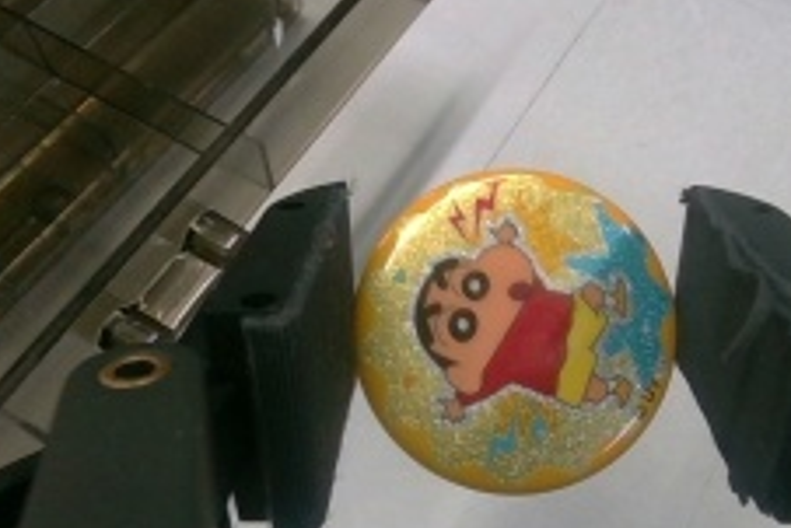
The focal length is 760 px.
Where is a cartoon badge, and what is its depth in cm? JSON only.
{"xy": [512, 291], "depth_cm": 9.3}
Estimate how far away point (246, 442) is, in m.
0.079
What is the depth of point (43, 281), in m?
0.195
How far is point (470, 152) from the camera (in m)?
0.225
